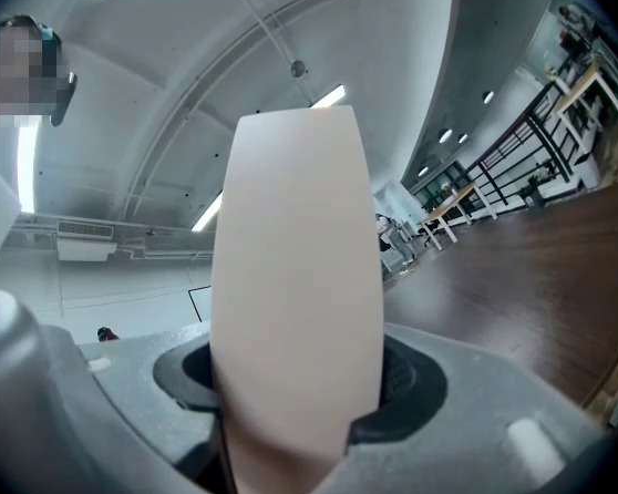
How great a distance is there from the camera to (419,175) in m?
5.93

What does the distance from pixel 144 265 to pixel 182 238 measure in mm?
1082

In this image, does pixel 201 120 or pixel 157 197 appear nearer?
pixel 201 120

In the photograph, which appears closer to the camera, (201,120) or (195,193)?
(201,120)

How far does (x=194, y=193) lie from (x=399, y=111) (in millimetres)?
4689

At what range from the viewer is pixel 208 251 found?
3595 mm

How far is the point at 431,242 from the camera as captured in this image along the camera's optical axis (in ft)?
13.74

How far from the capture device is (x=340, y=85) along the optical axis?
1.70 meters

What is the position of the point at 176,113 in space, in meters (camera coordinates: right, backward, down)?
(-1.690, -1.397, -1.713)

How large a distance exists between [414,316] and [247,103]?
10.368 ft

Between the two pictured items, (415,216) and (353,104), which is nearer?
(353,104)

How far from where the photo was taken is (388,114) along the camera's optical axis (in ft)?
10.09

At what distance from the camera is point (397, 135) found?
11.338 ft

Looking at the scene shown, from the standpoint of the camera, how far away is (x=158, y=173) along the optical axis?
2.05 metres

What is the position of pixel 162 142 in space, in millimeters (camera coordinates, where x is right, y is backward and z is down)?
(-2042, -1584, -1449)

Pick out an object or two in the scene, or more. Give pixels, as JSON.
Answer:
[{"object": "folder", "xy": [297, 273]}]

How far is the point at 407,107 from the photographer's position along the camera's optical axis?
7.965ft

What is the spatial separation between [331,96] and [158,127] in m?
2.36
